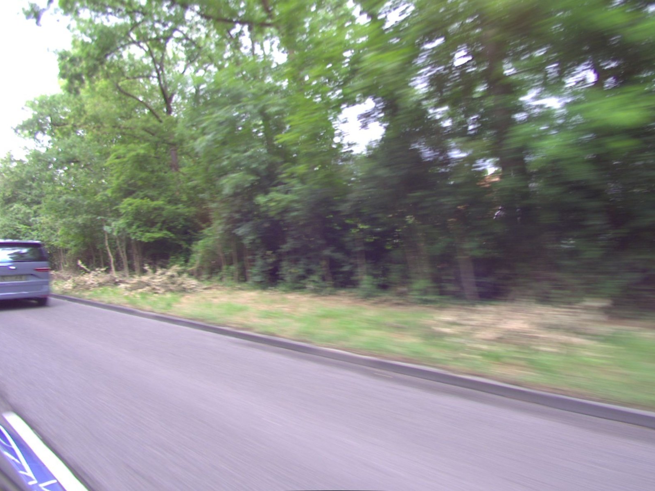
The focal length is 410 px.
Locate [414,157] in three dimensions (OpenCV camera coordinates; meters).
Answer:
(1.63, -1.59, 7.56)

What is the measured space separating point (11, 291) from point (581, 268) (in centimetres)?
1210

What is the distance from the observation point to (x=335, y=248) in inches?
521

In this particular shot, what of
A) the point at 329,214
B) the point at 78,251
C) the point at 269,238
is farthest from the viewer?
the point at 78,251

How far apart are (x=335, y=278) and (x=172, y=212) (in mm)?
8255

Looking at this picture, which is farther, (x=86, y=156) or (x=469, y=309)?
(x=86, y=156)

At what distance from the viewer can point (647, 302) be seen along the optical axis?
6.79 m

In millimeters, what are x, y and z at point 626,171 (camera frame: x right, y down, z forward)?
(4608, -1115, 6162)

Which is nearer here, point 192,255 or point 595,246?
point 595,246

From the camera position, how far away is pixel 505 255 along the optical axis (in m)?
7.66

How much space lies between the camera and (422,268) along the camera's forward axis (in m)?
8.62

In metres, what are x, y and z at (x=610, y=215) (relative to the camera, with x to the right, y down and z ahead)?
(4.53, -0.47, 6.41)

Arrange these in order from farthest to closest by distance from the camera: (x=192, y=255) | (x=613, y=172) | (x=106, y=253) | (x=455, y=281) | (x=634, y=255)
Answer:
(x=106, y=253)
(x=192, y=255)
(x=455, y=281)
(x=613, y=172)
(x=634, y=255)

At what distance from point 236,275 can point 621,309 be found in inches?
442

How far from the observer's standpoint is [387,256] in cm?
1060

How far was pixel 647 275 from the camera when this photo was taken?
635cm

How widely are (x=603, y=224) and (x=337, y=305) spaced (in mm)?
5181

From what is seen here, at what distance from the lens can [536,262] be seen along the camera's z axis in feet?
24.3

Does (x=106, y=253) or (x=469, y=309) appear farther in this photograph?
(x=106, y=253)

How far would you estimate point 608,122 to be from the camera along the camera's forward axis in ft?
15.8

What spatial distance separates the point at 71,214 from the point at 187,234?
16.8 ft

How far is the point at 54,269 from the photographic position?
1064 cm

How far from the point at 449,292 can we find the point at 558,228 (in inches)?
94.1
